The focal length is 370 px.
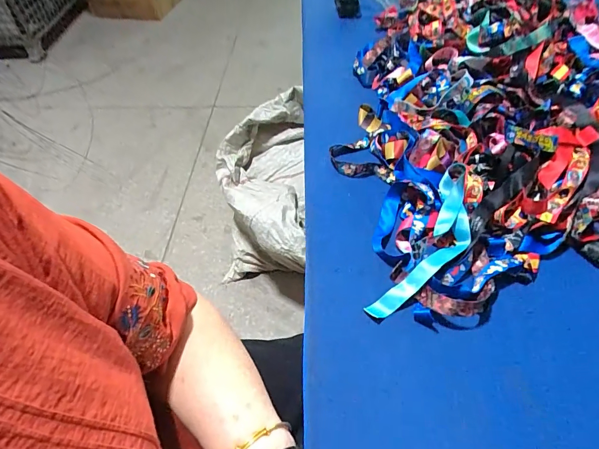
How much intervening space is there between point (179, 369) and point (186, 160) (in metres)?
1.370

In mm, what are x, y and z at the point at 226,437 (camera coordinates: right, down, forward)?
(-58, 172, 297)

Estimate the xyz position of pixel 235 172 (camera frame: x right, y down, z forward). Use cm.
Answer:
(-19.9, -16.2, 114.6)

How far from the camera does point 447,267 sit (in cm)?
40.3

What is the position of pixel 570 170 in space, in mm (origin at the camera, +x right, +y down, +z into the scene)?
(326, -65, 445)

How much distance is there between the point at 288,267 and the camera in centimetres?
119.5

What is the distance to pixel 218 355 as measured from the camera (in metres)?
0.343

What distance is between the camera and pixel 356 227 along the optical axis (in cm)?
47.9

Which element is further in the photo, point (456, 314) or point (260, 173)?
point (260, 173)

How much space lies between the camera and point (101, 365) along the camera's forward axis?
242 mm

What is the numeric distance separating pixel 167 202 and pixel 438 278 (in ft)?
4.339

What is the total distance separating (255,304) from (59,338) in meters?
1.014

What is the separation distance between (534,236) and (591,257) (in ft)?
0.223

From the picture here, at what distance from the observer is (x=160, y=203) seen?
4.946 feet

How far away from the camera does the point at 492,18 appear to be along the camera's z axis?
2.131ft

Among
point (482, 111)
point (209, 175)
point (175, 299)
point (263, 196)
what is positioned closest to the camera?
point (175, 299)

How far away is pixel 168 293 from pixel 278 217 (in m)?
0.661

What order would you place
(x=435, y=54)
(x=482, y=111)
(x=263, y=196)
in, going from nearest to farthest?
(x=482, y=111) < (x=435, y=54) < (x=263, y=196)

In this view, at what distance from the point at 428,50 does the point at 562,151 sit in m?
0.313

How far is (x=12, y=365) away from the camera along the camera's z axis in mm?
195

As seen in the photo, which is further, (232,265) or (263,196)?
(232,265)

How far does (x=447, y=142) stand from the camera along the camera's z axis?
50.7 centimetres

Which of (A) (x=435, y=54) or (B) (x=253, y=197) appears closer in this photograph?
(A) (x=435, y=54)
